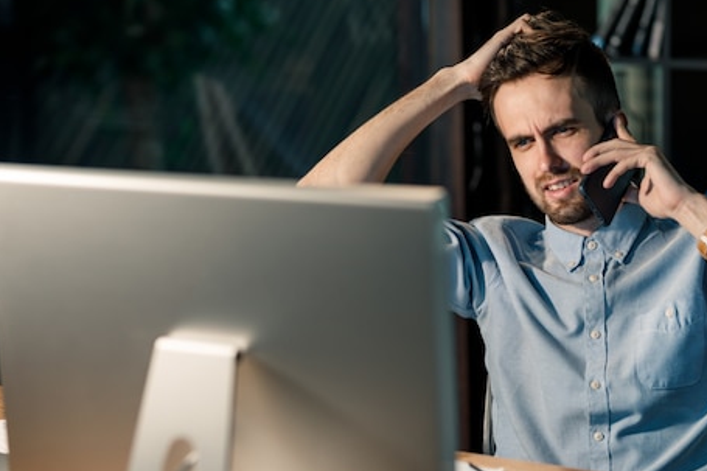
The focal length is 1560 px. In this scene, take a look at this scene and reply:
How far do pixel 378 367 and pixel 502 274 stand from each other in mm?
869

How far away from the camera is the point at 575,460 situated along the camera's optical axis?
2226 millimetres

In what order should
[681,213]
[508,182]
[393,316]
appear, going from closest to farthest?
[393,316], [681,213], [508,182]

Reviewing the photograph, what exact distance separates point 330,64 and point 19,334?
358cm

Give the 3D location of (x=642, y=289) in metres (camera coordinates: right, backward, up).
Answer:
(0.41, -2.22, -0.08)

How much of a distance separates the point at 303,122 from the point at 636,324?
345 cm

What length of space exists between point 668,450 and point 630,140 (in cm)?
45

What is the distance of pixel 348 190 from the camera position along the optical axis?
57.3 inches

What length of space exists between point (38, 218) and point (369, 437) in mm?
415

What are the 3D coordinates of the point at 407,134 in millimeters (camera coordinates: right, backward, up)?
(87, -2489, 162)

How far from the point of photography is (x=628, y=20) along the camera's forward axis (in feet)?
11.5

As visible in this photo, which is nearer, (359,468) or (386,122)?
(359,468)

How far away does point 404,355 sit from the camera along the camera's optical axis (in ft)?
4.75

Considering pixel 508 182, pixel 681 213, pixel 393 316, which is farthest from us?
pixel 508 182

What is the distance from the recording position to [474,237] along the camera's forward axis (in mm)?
2364

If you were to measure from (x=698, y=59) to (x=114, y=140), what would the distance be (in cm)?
327

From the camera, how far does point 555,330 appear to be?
2.25 metres

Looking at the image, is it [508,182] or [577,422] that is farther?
[508,182]

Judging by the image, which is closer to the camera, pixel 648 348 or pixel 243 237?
pixel 243 237

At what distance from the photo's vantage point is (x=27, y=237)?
1621 mm

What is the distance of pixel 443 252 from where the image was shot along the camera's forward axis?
1.43 m

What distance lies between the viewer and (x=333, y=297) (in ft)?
4.83

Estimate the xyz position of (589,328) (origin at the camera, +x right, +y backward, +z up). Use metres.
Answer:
(0.34, -2.22, -0.13)
